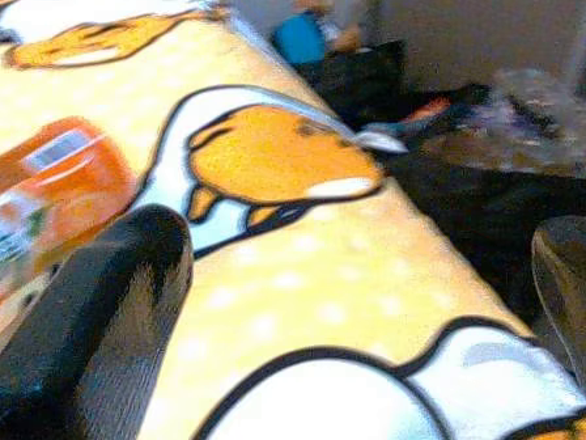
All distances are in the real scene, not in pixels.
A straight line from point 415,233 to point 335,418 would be 12 cm long.
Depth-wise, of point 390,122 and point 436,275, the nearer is point 436,275.
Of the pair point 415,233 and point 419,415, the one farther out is point 415,233.
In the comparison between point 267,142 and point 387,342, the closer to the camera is point 387,342.
